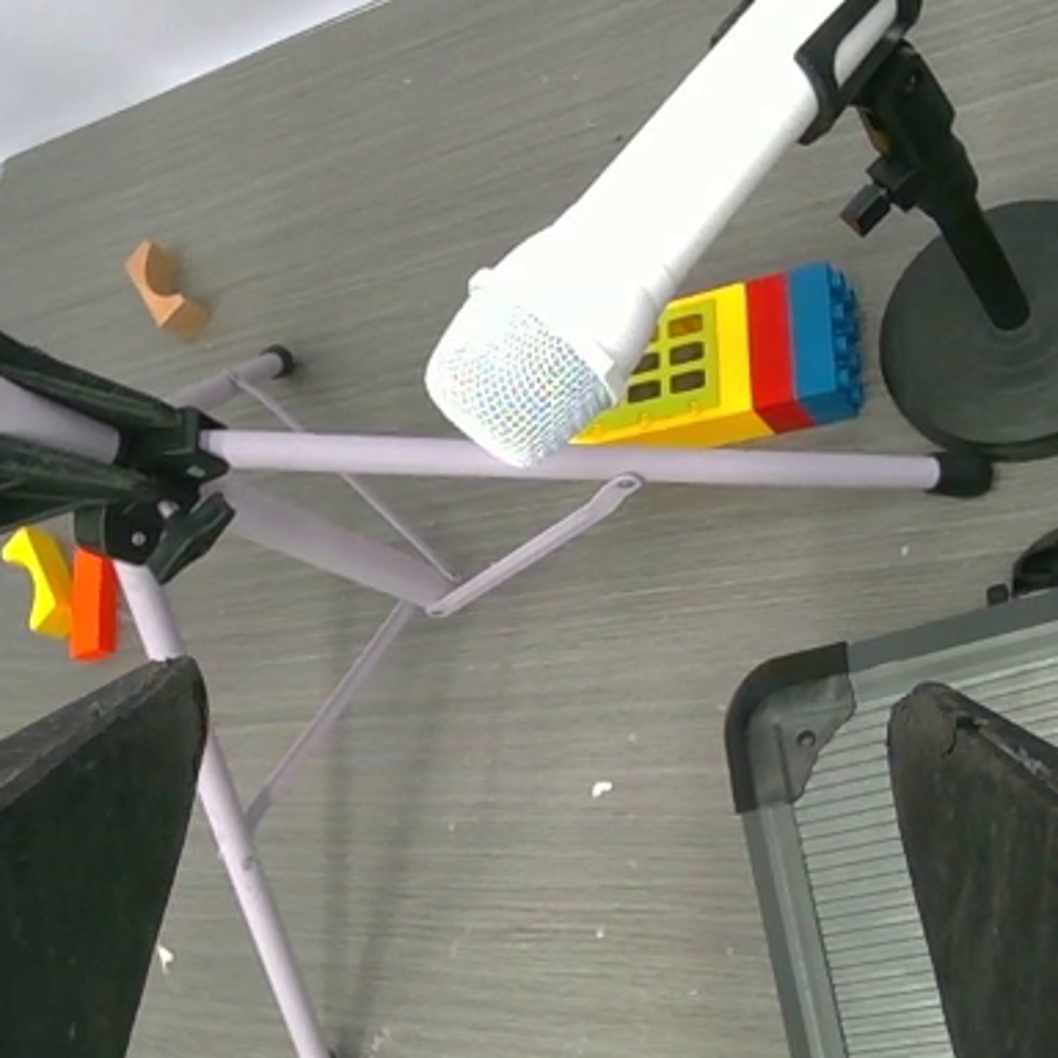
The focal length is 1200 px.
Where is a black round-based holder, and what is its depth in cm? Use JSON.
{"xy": [1023, 320], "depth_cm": 48.4}
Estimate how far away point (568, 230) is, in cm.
30.7
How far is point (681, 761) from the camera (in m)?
0.53
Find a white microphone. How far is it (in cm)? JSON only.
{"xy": [552, 329], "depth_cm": 29.6}
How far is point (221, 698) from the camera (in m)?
0.68
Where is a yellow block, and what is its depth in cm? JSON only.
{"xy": [48, 574], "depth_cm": 75.7}
